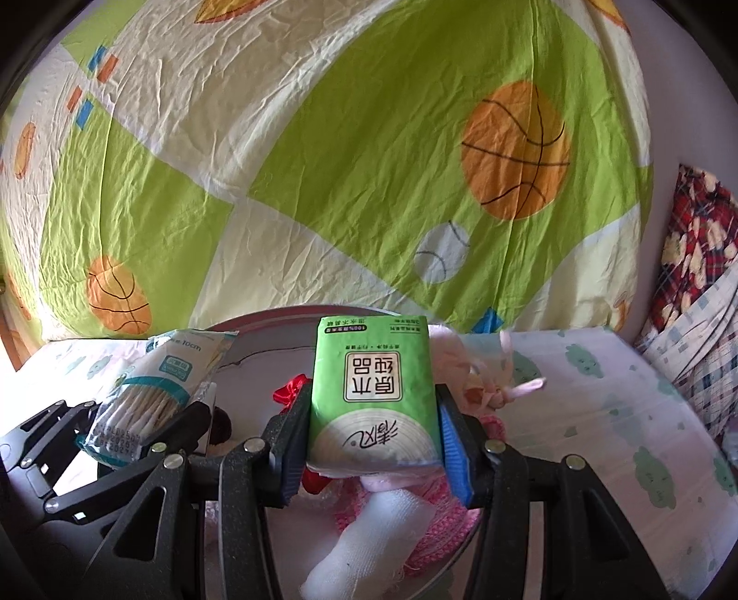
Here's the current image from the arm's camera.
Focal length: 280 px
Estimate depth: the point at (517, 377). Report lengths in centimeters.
25.9
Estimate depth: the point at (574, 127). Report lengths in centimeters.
20.5
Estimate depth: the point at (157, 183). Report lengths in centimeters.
22.1
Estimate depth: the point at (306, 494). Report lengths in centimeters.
14.7
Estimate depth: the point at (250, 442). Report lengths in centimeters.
7.5
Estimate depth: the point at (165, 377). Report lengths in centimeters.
11.9
